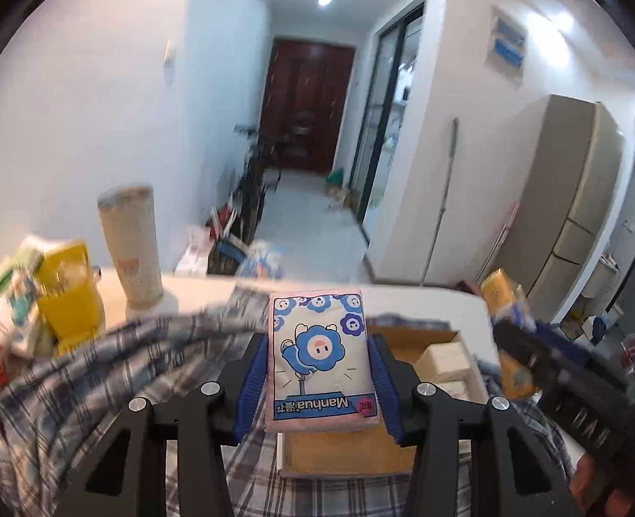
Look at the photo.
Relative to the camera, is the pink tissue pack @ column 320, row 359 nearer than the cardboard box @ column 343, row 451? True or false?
true
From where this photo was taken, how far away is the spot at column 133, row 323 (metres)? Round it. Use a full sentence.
From the lens, the spot at column 133, row 323 is about 0.24 metres away.
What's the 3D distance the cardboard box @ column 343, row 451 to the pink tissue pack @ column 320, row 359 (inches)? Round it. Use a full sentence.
The segment joining the cardboard box @ column 343, row 451 and the pink tissue pack @ column 320, row 359 has a length of 7 inches.
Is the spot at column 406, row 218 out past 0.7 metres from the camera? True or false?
true
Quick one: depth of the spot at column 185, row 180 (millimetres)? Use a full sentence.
From where the picture was taken, the spot at column 185, row 180 is about 1317 millimetres away.
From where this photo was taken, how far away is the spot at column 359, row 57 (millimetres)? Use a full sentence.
The spot at column 359, row 57 is at a depth of 2755 millimetres.
